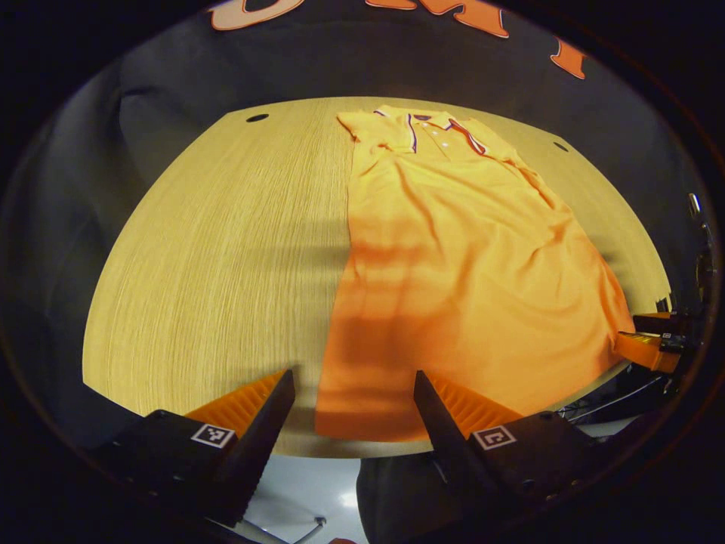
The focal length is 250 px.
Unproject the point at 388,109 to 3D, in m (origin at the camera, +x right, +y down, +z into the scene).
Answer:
(0.062, -0.407, 0.417)

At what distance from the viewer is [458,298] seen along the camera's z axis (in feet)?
0.616

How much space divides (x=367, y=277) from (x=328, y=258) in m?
0.041

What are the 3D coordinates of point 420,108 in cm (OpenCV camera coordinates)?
(14.9, -46.5, 46.1)

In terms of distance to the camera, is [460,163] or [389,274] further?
[460,163]

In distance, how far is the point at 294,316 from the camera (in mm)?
184

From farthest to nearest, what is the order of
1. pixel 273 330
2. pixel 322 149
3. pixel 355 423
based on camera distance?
pixel 322 149 > pixel 273 330 > pixel 355 423

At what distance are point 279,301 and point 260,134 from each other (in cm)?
39.8

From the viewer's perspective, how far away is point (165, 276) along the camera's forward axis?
199mm

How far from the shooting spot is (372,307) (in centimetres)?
18.8

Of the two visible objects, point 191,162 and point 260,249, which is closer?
point 260,249

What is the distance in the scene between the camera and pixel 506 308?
0.182 m

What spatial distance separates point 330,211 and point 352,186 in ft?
0.170

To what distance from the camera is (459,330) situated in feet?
0.572

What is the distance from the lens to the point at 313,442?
130 millimetres

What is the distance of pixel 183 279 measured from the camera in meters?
0.199

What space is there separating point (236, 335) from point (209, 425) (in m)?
0.121

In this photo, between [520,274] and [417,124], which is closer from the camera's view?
[520,274]

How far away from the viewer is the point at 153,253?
0.708 feet

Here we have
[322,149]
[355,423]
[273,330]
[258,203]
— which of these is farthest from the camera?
[322,149]

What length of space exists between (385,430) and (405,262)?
15.5 centimetres

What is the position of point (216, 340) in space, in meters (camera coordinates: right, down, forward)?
(-0.122, 0.065, 0.169)

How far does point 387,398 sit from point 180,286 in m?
0.224
